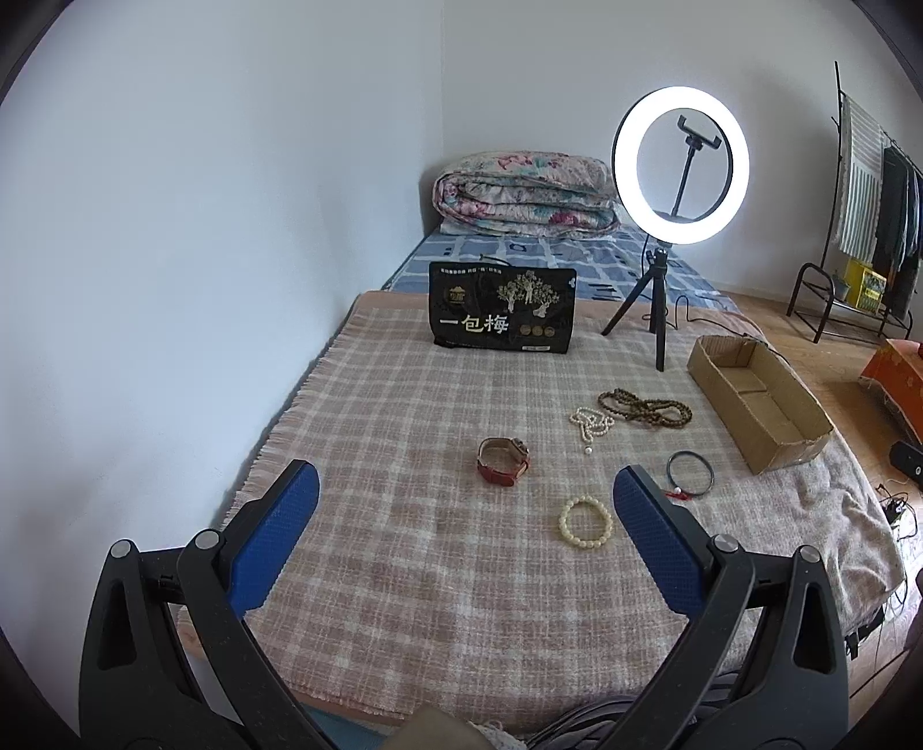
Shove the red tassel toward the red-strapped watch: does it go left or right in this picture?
left
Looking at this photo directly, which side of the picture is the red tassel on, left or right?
right
